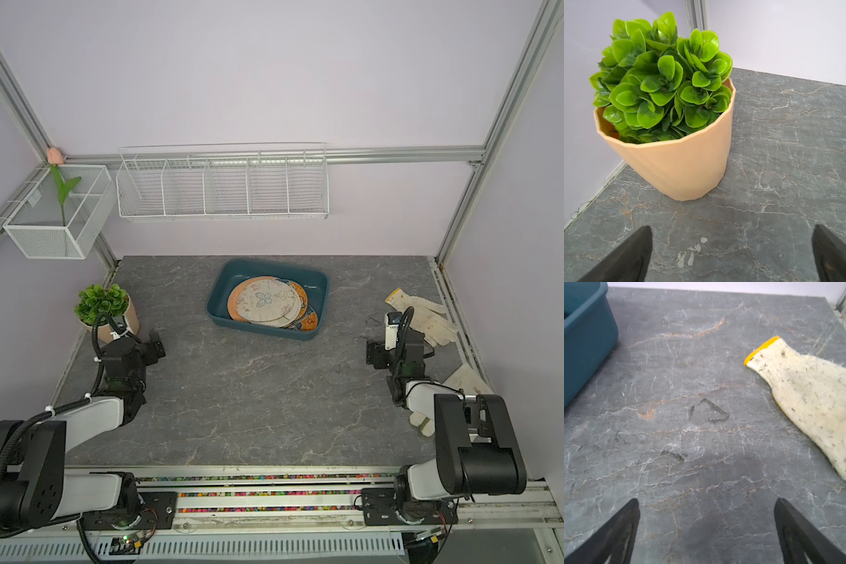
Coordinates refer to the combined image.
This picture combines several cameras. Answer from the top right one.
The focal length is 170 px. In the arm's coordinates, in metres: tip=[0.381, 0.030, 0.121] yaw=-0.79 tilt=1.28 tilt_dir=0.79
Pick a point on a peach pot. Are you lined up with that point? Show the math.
Peach pot: at (673, 159)
Spot straight below the gripper: (727, 276)
Error right in the picture ≈ -0.045 m
Error up in the picture ≈ 0.057 m
Picture right, in the arm's axes = (cos(yaw), sin(yaw)) = (cos(-0.79), sin(-0.79)) = (0.704, -0.710)
Picture up, in the arm's axes = (-sin(yaw), cos(yaw)) = (0.710, 0.704)
Move = error right × picture right + error up × picture up = -0.045 × (0.704, -0.710) + 0.057 × (0.710, 0.704) = (0.009, 0.072) m
Goal = tip + move = (0.381, 0.030) + (0.009, 0.072) = (0.390, 0.102) m
Distance to move = √(0.009² + 0.072²) = 0.073 m
Lined up (within 0.02 m)? 0.073 ≥ 0.02, so no
